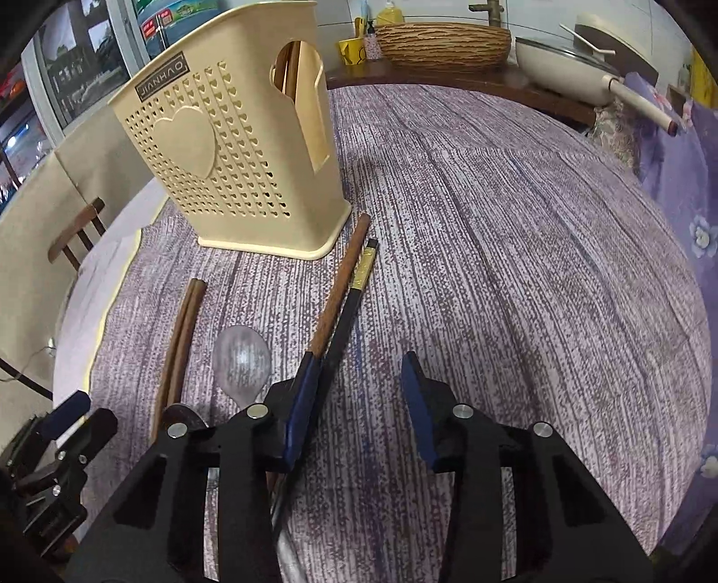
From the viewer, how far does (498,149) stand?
23.2cm

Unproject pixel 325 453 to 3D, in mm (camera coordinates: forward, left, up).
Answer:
(109, 16, -75)

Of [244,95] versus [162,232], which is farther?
[162,232]

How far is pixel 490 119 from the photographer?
288mm

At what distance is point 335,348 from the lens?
0.447 ft

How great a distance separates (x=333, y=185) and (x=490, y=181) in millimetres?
134

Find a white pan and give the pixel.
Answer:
(570, 62)

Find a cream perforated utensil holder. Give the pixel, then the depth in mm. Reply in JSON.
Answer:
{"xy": [237, 148], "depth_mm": 117}

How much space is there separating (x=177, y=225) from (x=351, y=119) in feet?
0.859

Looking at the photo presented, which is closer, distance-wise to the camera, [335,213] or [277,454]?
[277,454]

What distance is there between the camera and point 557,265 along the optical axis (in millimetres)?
146

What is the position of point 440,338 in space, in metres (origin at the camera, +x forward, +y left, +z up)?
(0.134, -0.041, -0.025)

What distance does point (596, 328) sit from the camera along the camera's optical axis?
0.382ft

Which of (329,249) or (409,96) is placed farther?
(409,96)

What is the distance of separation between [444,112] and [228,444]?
40.6 cm

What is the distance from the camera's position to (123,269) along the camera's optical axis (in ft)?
0.729

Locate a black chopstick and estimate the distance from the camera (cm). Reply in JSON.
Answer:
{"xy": [352, 300], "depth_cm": 15.0}

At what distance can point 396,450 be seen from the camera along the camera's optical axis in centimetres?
10.6

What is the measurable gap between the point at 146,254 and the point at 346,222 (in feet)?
0.711

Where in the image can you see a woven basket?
[444, 40]

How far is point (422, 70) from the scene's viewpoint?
1.686 feet
